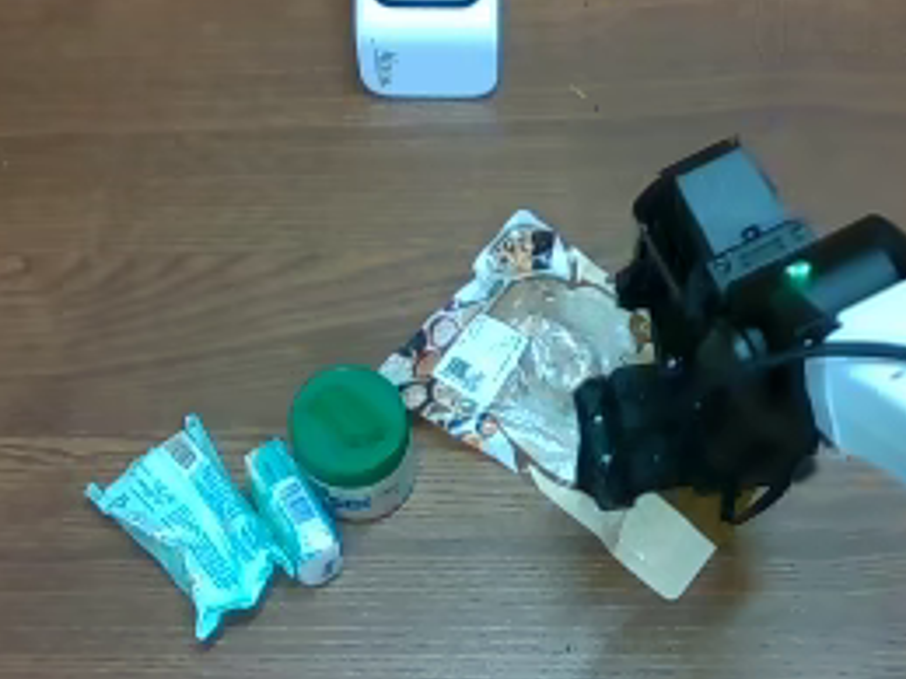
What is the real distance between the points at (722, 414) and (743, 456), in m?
0.036
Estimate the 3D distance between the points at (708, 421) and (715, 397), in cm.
1.8
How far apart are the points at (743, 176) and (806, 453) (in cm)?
17.1
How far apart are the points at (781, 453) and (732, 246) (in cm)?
15.1
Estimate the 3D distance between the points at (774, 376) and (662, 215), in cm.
11.9
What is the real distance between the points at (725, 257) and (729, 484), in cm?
14.9
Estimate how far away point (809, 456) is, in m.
0.807
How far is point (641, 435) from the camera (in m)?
0.784
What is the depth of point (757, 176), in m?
0.695
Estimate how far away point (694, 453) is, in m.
0.775
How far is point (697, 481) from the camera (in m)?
0.785
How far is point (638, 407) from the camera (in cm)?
78.8
